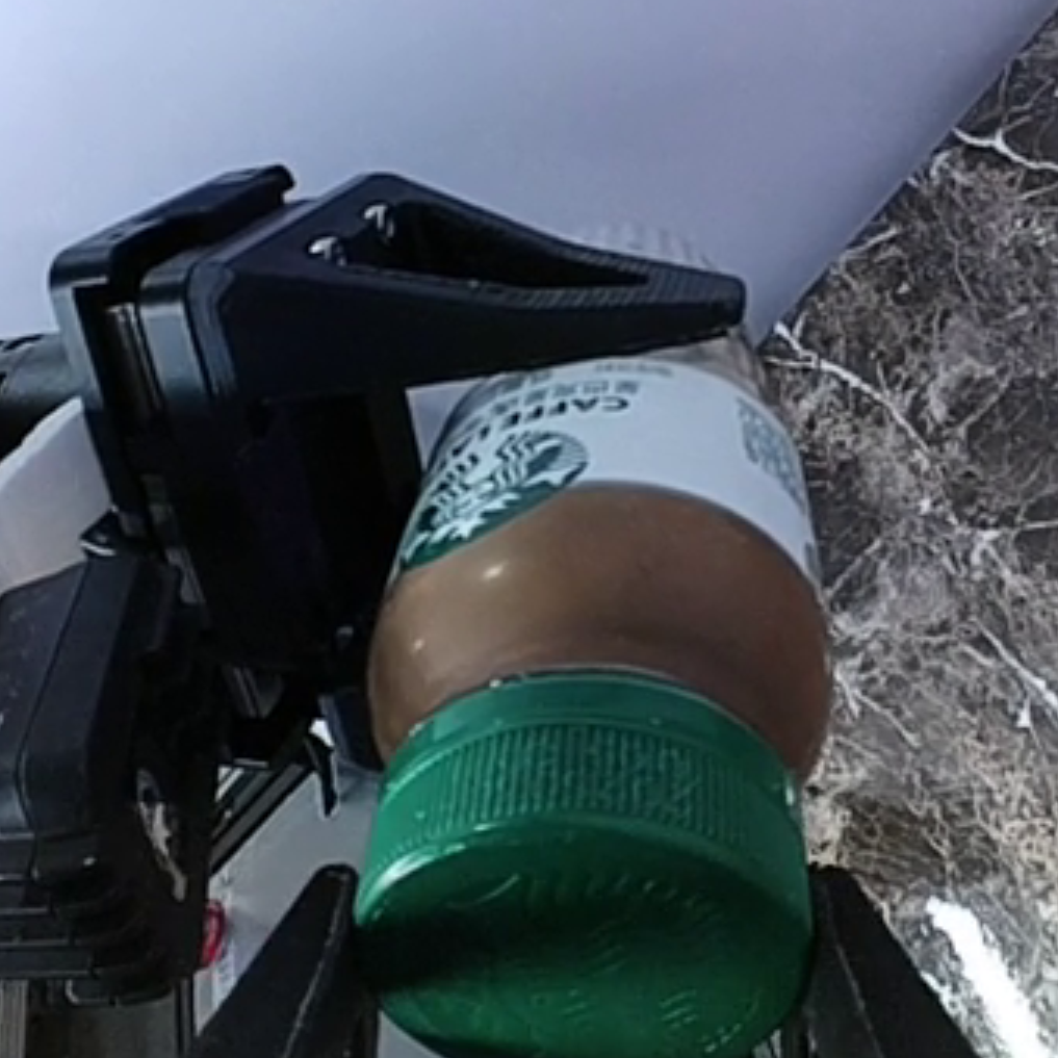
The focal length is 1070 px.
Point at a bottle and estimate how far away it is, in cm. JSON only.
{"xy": [597, 672], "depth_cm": 9.4}
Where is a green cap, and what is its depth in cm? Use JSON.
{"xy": [585, 891], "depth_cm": 7.8}
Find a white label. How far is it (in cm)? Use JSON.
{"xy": [660, 422], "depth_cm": 12.9}
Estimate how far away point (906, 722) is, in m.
0.438
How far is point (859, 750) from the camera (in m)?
0.451
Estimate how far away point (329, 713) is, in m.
0.172
